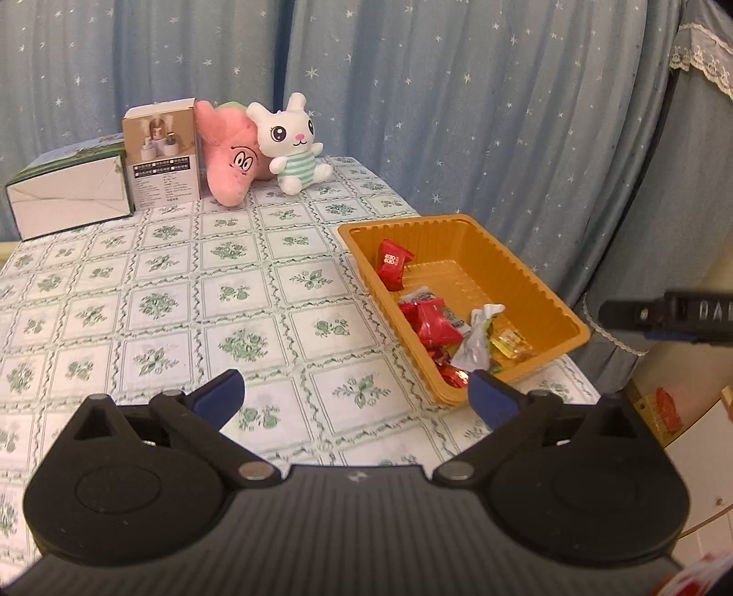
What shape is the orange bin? Rectangular with rounded corners
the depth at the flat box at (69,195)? 43.5 centimeters from the camera.
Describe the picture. A robot gripper hangs over a table with a floral cover, holding an orange bin of wrapped items, two plush toys and boxes in front of blue star-patterned curtains.
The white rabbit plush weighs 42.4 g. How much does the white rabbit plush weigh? The white rabbit plush weighs 42.4 g.
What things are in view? Plush toys, boxes, a bin of wrapped snacks, a table, curtains, a gripper
